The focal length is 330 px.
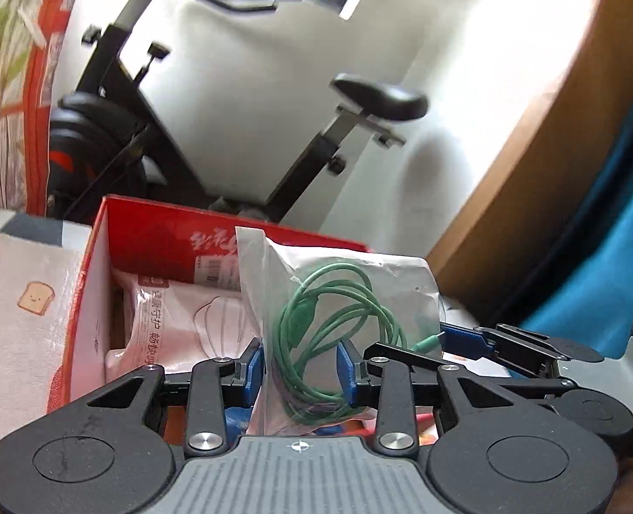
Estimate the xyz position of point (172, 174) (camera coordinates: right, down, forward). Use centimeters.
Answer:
(-35.2, -20.5, 72.3)

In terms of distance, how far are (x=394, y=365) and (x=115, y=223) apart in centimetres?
27.4

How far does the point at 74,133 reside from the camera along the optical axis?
55.3 centimetres

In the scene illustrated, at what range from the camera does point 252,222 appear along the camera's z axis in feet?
1.04

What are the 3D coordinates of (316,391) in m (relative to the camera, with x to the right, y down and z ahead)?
(0.000, 0.061, 0.138)

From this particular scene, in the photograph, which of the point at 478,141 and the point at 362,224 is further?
the point at 362,224

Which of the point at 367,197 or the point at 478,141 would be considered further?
the point at 367,197

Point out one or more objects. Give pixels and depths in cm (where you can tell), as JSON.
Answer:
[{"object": "brown wooden panel", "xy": [544, 160], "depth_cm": 52.3}, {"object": "coiled green cable", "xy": [329, 323]}, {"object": "open red box", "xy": [151, 236], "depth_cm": 28.1}, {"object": "clear plastic bag", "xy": [337, 288]}, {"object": "white printed soft pack", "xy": [176, 319], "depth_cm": 26.2}]

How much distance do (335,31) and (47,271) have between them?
3.167 ft

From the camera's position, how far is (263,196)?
111.0 centimetres

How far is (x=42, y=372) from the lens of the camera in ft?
0.66

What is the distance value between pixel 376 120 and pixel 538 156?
0.41m

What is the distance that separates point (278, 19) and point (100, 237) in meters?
0.88

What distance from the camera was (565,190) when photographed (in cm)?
58.5

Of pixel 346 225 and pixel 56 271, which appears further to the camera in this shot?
pixel 346 225

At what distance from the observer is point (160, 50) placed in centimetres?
52.9

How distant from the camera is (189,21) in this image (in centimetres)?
69.5

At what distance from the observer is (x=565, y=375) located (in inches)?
4.99
